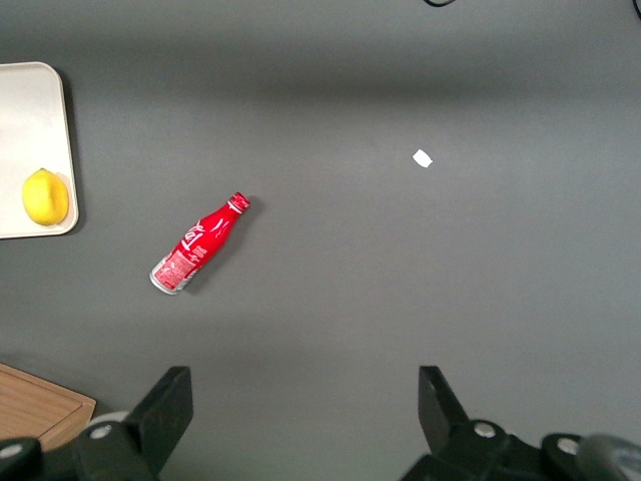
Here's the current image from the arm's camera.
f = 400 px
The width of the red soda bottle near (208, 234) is 48 mm.
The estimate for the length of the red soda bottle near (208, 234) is 179 mm.
